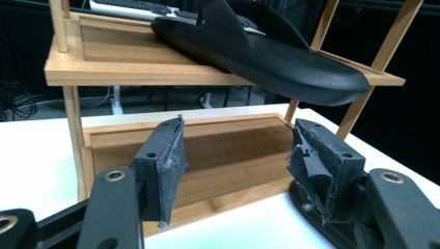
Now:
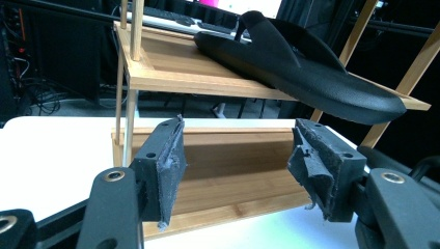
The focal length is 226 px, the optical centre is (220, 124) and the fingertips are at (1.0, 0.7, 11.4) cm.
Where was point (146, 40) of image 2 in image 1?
[94, 30]
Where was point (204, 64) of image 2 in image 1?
[157, 52]
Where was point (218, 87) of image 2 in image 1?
[162, 76]
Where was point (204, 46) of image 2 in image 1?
[160, 32]
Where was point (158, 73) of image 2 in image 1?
[86, 64]
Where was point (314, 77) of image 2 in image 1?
[267, 56]
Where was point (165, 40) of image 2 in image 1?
[118, 29]
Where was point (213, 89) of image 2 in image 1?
[156, 79]
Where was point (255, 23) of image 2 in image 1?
[208, 2]
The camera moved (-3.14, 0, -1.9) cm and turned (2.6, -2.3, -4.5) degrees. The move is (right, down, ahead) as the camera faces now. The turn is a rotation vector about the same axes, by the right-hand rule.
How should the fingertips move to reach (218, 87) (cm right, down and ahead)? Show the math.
In image 1: (162, 76)
Lens distortion: small
With the camera's turn undone = (162, 76) rotated by (-2.6, 2.3, 4.5) degrees = (175, 83)
Parallax in x = 175 − 218 = -43 px
Pixels from centre = 175 − 220 = -45 px
Depth = (focal length × move right − pixels from centre × move ahead) / parallax = (226 × (-3.14) − (-45) × (-1.9)) / (-43) = (-709.64 − 85.5) / (-43) = -795.14 / (-43) = 18.5 cm
Right of the camera = (x − centre x) × depth / focal length = (218 − 220) × 18.5 / 226 = -0.2 cm
Down from the camera = (y − centre y) × depth / focal length = (87 − 124) × 18.5 / 226 = -3.0 cm
From the fingertips = (right, down, depth) − fingertips = (-0.2, -3.0, 18.5) − (1.0, 0.7, 11.4) = (-1.2, -3.7, 7.1) cm
Between the fingers? no
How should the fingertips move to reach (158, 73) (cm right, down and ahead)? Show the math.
In image 1: (86, 64)
Lens distortion: small
With the camera's turn undone = (86, 64) rotated by (-2.6, 2.3, 4.5) degrees = (104, 66)
Parallax in x = 104 − 158 = -54 px
Pixels from centre = 104 − 220 = -116 px
Depth = (focal length × move right − pixels from centre × move ahead) / parallax = (226 × (-3.14) − (-116) × (-1.9)) / (-54) = (-709.64 − 220.4) / (-54) = -930.04 / (-54) = 17.2 cm
Right of the camera = (x − centre x) × depth / focal length = (158 − 220) × 17.2 / 226 = -4.7 cm
Down from the camera = (y − centre y) × depth / focal length = (73 − 124) × 17.2 / 226 = -3.9 cm
From the fingertips = (right, down, depth) − fingertips = (-4.7, -3.9, 17.2) − (1.0, 0.7, 11.4) = (-5.7, -4.6, 5.8) cm
Between the fingers? no
